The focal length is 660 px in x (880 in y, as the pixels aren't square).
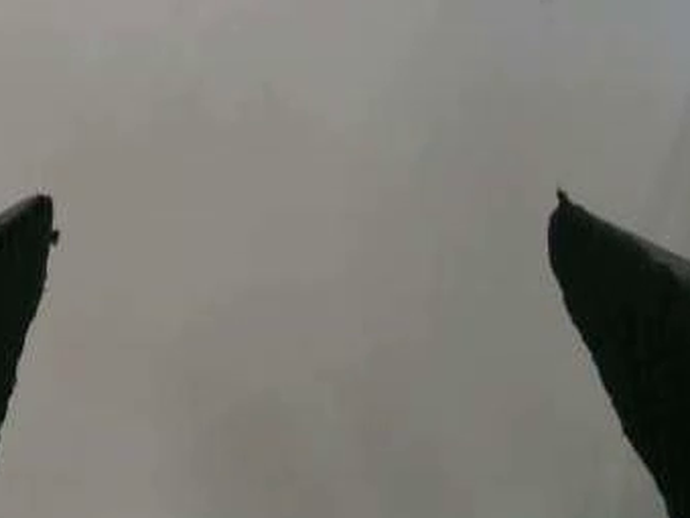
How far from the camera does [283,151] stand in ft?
1.292

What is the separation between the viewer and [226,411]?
1.419 feet

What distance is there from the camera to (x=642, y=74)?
0.396 m

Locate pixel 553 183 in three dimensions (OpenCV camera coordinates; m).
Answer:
(0.120, -0.034, 0.408)

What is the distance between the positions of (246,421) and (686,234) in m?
0.279

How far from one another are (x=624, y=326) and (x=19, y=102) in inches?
14.45

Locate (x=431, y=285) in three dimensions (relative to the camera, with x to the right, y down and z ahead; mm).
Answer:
(52, 12, 419)

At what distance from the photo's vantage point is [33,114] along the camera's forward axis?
379 millimetres

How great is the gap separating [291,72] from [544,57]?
0.471 ft

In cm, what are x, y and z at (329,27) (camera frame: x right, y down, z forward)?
(-0.9, -10.0, 37.9)

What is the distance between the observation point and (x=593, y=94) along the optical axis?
1.302 ft

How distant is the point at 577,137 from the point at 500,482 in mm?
172

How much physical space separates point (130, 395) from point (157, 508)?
0.066m

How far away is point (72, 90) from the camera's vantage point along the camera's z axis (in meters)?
0.377

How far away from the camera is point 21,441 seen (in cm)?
43.2

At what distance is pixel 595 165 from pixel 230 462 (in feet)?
0.872

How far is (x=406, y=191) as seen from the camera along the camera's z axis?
1.325ft

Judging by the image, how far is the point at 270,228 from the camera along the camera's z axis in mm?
405
